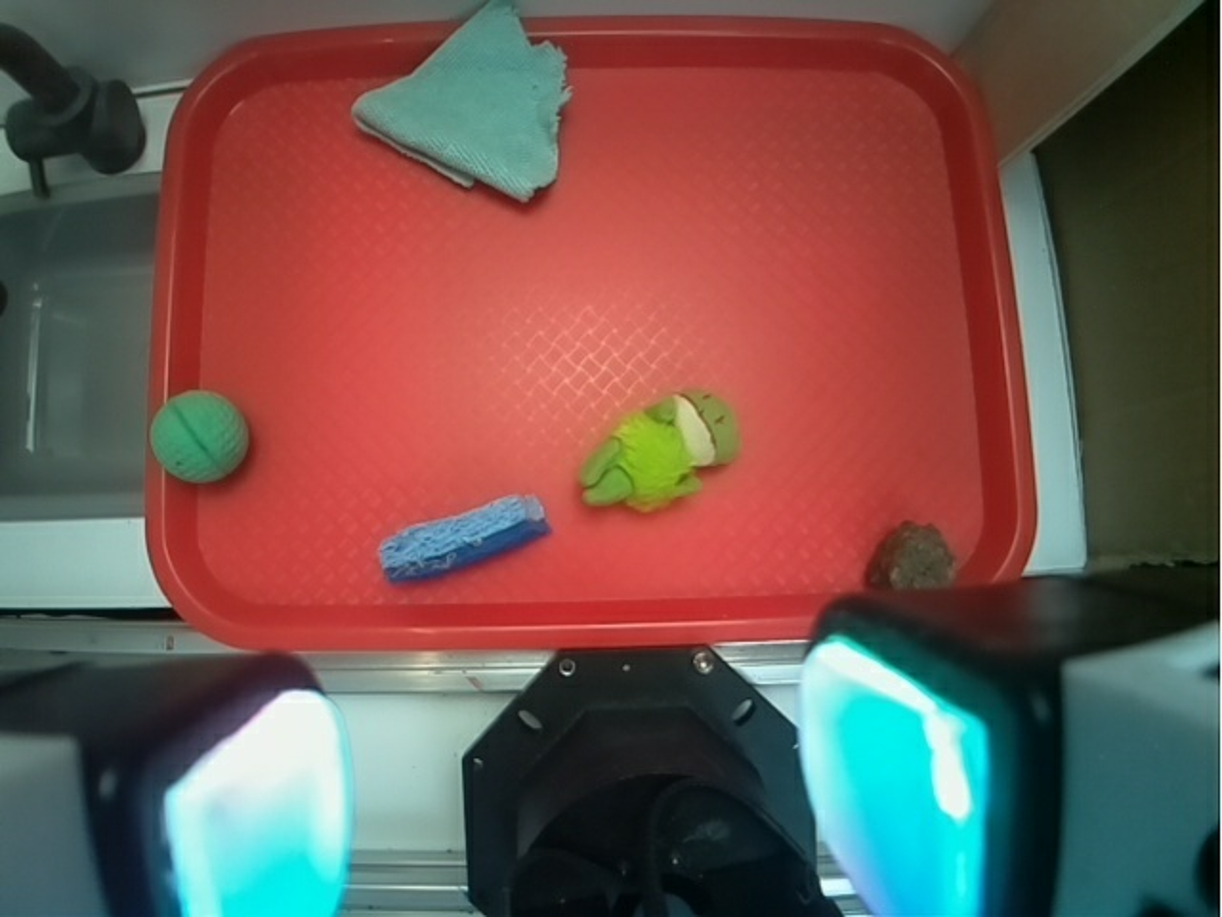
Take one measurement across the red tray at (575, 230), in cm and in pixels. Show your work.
Physical size ≈ 42.2 cm
Edges: (152, 341), (1017, 325)
Size in the image = sqrt((1017 - 152)^2 + (341 - 325)^2) = 865 px
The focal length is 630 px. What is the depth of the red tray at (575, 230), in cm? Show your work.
Distance from the camera = focal length * physical size / size in the image = 630 * 42.2 / 865 = 30.7 cm
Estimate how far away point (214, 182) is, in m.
0.316
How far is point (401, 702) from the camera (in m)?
0.299
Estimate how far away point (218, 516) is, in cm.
30.4
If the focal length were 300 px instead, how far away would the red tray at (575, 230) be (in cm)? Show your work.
Distance from the camera = focal length * physical size / size in the image = 300 * 42.2 / 865 = 14.6 cm
